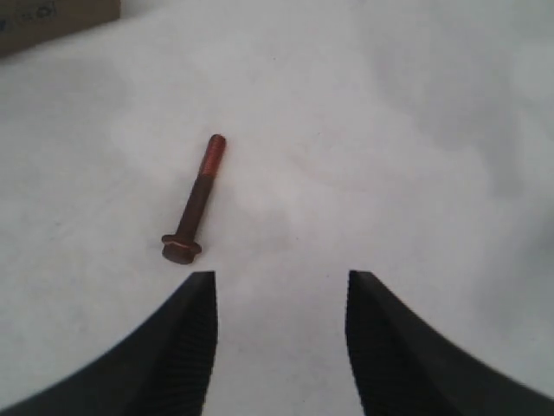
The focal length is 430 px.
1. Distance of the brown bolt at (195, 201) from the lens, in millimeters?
Roughly 212mm
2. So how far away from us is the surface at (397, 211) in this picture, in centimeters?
Roughly 25.3cm
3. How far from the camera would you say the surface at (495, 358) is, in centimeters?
Roughly 24.6cm
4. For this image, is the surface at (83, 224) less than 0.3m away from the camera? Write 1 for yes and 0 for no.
1
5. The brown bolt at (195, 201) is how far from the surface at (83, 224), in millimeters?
Roughly 52mm
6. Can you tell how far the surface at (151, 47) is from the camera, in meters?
Roughly 0.235m
